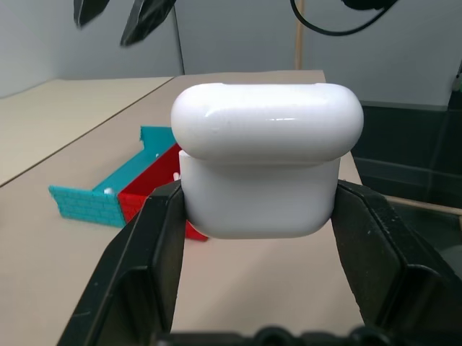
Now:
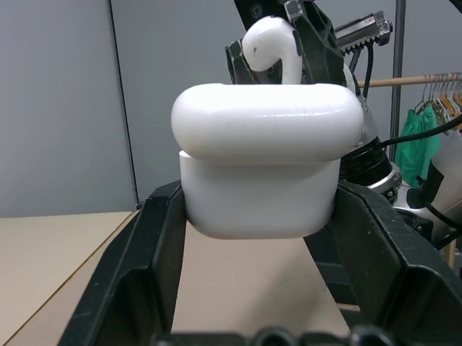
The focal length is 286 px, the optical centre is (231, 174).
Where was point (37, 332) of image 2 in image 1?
[96, 135]
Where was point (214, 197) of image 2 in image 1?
moved
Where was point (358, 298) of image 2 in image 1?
on the gripper
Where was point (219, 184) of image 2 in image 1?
moved
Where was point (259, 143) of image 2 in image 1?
moved
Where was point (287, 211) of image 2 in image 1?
moved
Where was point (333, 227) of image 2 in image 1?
on the gripper
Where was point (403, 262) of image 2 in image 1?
on the gripper
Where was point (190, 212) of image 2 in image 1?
on the gripper
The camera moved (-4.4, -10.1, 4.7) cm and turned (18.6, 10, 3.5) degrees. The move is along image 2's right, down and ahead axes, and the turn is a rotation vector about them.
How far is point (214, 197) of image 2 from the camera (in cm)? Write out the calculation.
Same point in image 1: it moved, so can't triangulate
Depth by eye ≈ 8.6 cm
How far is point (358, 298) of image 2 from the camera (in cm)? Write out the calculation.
Same point in image 1: it moves with the camera, so can't triangulate
Depth by eye ≈ 7.3 cm
